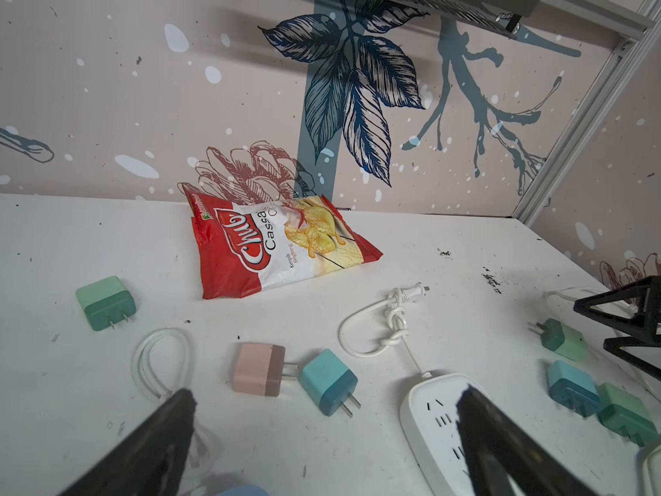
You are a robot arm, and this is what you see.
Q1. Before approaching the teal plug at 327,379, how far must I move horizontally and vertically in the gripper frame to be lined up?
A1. Go 5 millimeters to the right and 150 millimeters down.

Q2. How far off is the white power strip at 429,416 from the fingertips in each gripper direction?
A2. 102 millimeters to the right, 168 millimeters down and 104 millimeters forward.

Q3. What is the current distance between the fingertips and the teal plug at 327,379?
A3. 197 millimeters away.

